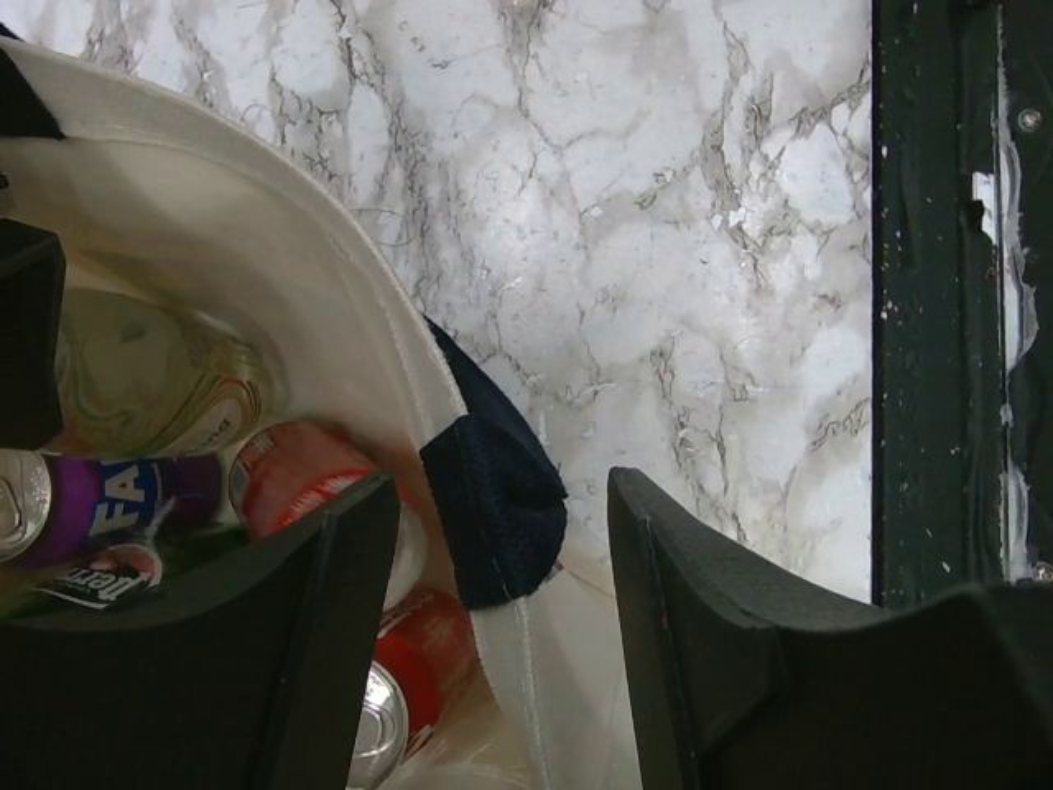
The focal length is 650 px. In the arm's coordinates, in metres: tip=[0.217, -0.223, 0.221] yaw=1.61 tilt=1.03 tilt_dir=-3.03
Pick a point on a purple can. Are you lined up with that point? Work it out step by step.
Purple can: pixel (63, 502)
Going straight down, the gripper lands at: (563, 495)
Error right in the image ~ -0.195 m
Error up in the image ~ -0.002 m
Image right, in the arm's axes = (cos(yaw), sin(yaw)) = (cos(1.61), sin(1.61)) = (-0.039, 0.999)
Image up, in the arm's axes = (-sin(yaw), cos(yaw)) = (-0.999, -0.039)
Move = error right * image right + error up * image up = -0.195 * (-0.039, 0.999) + (-0.002) * (-0.999, -0.039) = (0.010, -0.195) m
Target = tip + move = (0.217, -0.223) + (0.010, -0.195) = (0.227, -0.418) m
Length of the move = sqrt(0.010**2 + (-0.195)**2) = 0.195 m
Lined up (within 0.02 m)? 0.195 >= 0.02, so no
